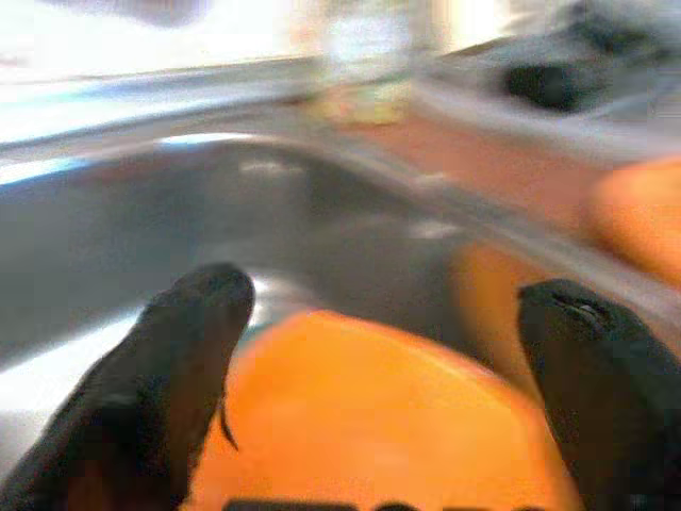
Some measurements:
Which is at a greater distance from the camera, point (493, 235) or point (462, 46)?
Answer: point (462, 46)
Which is at a greater distance from the camera, point (412, 149) or point (161, 398)?
Answer: point (412, 149)
Which is at a greater distance from the camera, point (33, 175) or point (140, 43)?
Answer: point (140, 43)
Depth to point (467, 208), please. [inches]
Answer: about 10.3in
